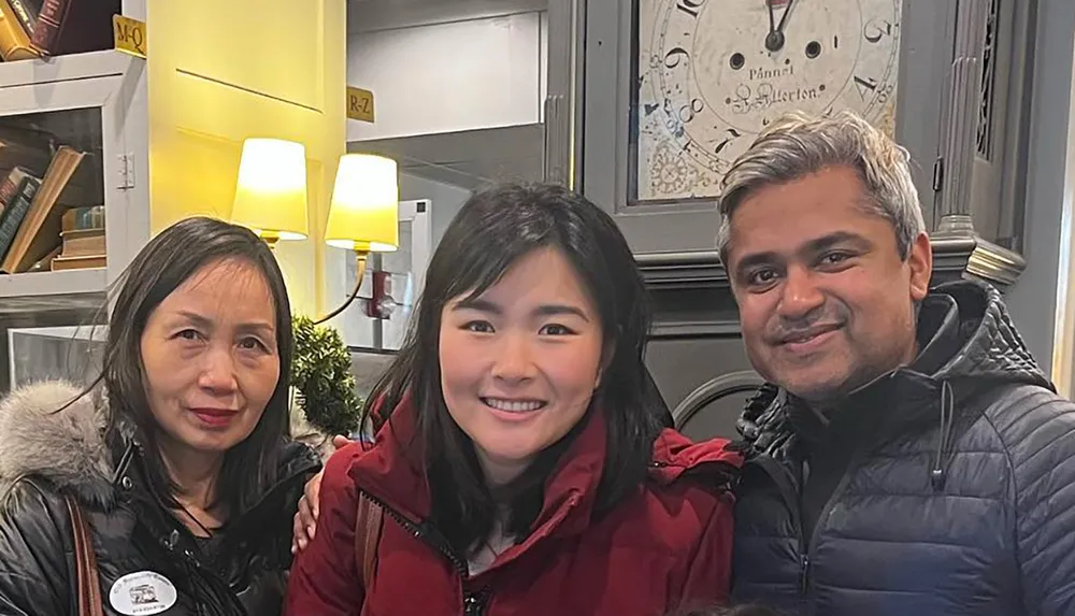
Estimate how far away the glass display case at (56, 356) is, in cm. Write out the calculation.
Edges: (8, 358), (103, 354)
True size ≈ 24.0 cm
Size in pixels = √((103 - 8)² + (358 - 354)²) = 95 px
Focal length ≈ 1060 px
Distance from the camera = focal length × true size / size in pixels = 1060 × 24.0 / 95 = 267.8 cm
